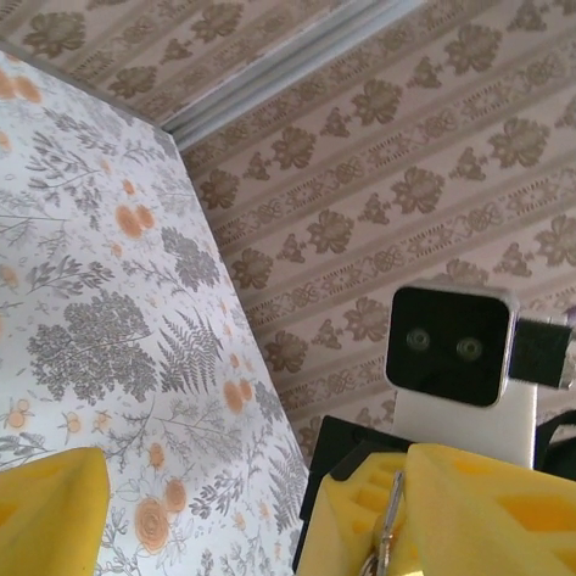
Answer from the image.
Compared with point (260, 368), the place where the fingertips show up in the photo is lower.
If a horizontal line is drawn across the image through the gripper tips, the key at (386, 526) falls below it.
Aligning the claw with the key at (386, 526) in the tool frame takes 33 mm right and 32 mm down.
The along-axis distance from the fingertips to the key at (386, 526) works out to 11 mm.
